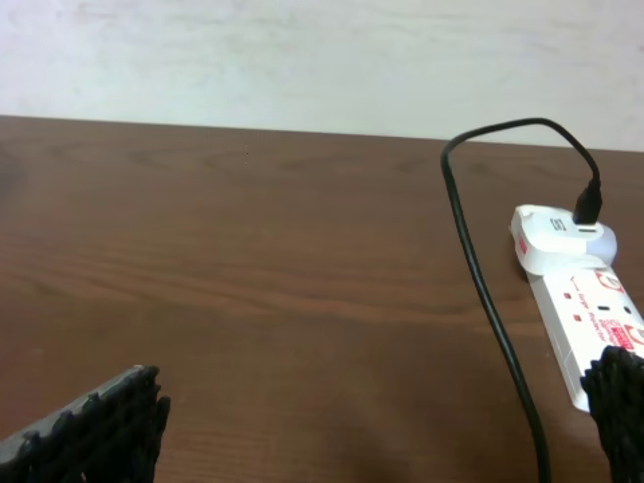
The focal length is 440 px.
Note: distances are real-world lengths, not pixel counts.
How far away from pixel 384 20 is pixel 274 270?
0.35 meters

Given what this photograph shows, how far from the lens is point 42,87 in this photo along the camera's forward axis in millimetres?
634

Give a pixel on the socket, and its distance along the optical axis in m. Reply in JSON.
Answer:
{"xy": [601, 315], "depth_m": 0.285}

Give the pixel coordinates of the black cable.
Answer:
[486, 290]

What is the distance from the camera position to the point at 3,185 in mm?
508

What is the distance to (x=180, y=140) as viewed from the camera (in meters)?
0.60

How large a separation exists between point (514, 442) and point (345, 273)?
180 millimetres

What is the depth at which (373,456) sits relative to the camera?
24.2 centimetres

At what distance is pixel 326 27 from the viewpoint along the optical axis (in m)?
0.54

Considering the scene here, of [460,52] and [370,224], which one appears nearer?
[370,224]

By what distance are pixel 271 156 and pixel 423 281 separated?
28.3 centimetres

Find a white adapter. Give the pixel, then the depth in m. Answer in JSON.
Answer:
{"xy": [556, 231], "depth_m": 0.314}

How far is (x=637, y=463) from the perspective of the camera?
0.08 meters

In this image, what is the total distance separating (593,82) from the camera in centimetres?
51.4

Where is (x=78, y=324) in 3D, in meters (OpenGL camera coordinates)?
(-0.178, -0.061, -0.336)

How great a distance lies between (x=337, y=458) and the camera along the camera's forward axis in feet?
0.80

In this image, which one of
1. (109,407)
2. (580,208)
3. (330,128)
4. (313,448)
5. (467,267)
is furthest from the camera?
(330,128)

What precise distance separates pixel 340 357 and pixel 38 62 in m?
0.59

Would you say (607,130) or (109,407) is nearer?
(109,407)

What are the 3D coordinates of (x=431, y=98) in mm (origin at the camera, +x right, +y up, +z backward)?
(145, 189, -564)
